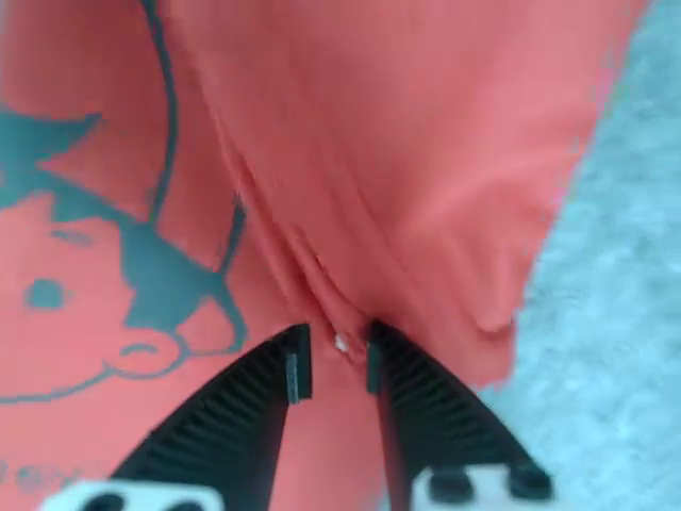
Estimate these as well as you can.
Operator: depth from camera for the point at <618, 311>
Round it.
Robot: 14 centimetres
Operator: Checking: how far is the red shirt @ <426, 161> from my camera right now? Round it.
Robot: 12 centimetres
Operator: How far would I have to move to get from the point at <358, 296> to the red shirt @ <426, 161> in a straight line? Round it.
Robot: 4 centimetres
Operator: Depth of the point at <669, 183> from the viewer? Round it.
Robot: 12 centimetres
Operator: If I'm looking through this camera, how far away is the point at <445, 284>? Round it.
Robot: 13 centimetres
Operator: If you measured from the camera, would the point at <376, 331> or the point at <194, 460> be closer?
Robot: the point at <194, 460>
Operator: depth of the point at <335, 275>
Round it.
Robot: 13 centimetres
